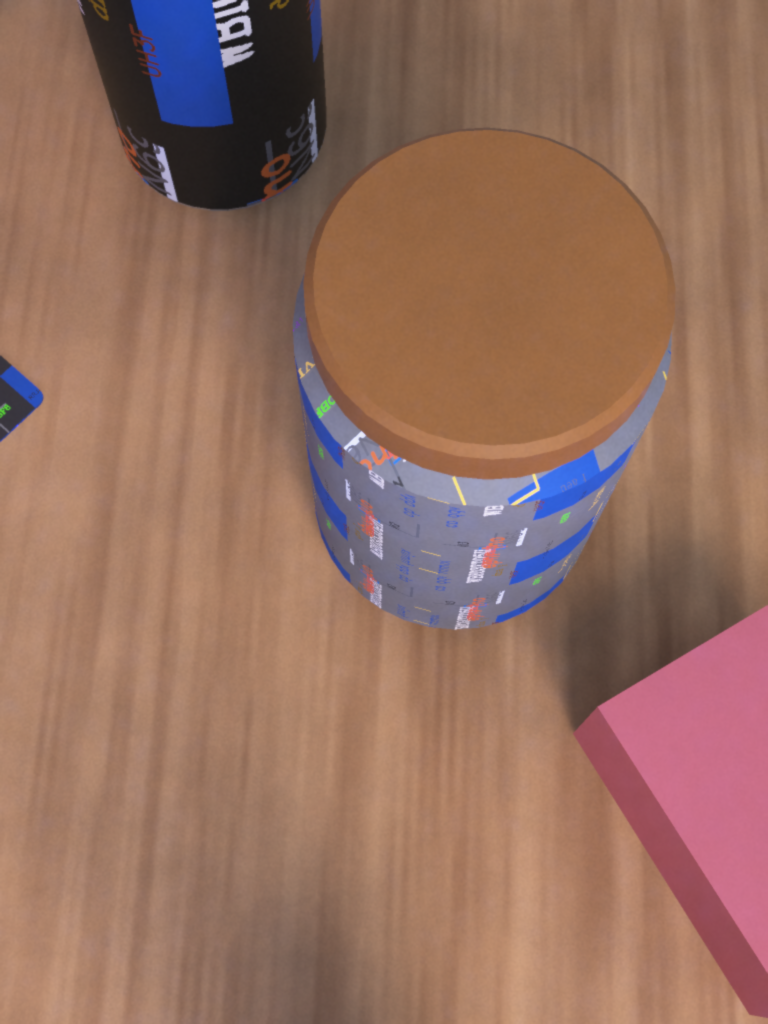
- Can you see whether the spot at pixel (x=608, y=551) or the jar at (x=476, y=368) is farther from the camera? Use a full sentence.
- Of the spot at pixel (x=608, y=551) and the jar at (x=476, y=368), the one sitting further away is the spot at pixel (x=608, y=551).
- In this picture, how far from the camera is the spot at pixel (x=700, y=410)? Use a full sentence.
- The distance between the lens and the spot at pixel (x=700, y=410) is 15.1in.
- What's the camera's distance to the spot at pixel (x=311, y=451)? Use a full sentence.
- The spot at pixel (x=311, y=451) lies at roughly 11.8in from the camera.
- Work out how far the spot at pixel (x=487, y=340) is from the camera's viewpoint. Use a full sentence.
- The spot at pixel (x=487, y=340) appears at a camera distance of 9.7in.
